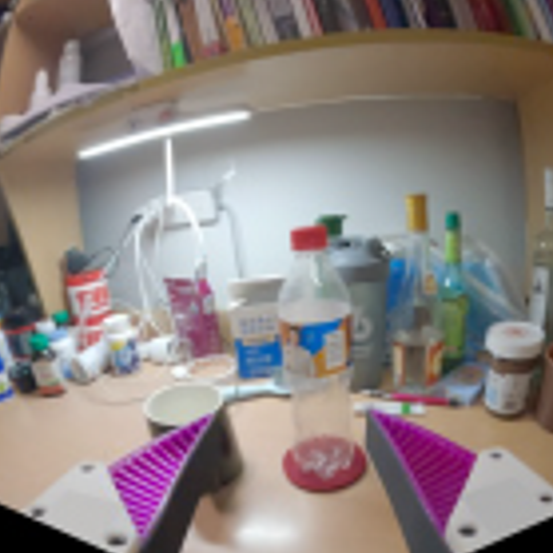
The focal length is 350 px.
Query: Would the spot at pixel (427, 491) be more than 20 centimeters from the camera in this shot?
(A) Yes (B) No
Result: (B) No
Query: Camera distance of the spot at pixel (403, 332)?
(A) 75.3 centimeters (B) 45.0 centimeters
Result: (B) 45.0 centimeters
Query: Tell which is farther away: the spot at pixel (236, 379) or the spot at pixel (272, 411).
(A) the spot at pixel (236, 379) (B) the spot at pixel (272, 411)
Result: (A) the spot at pixel (236, 379)
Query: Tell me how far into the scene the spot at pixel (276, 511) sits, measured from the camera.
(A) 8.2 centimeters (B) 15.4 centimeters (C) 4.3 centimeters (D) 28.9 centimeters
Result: (D) 28.9 centimeters
